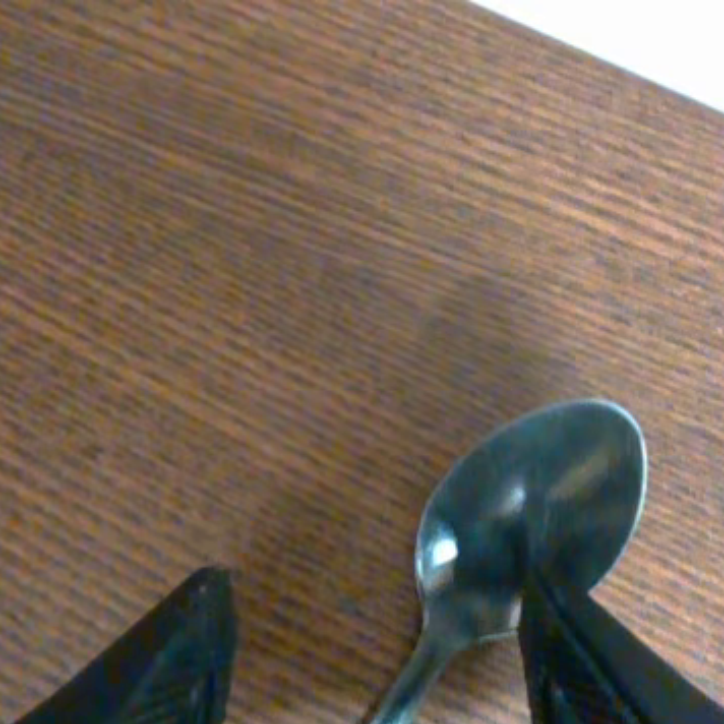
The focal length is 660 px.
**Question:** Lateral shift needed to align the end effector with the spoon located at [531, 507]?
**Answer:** It comes to 23 mm right.

